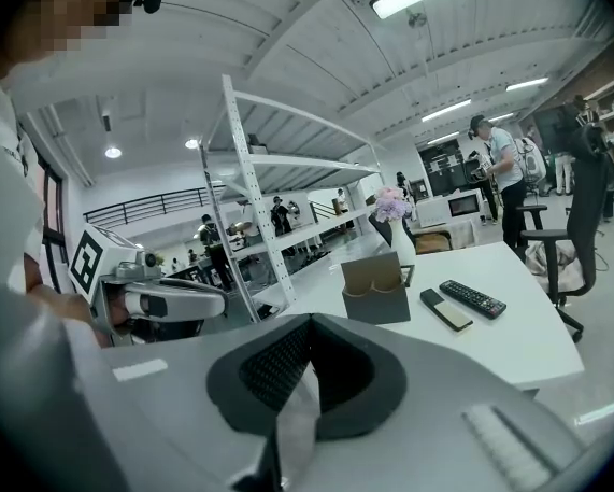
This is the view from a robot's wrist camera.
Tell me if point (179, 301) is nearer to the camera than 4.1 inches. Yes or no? No
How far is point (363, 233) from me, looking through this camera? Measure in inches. 96.6 inches
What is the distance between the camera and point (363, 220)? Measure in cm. 239.9 centimeters
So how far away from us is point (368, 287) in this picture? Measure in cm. 43.4 centimeters
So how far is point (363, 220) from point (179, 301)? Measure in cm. 251.8 centimeters
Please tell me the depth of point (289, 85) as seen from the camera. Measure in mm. 1621 millimeters
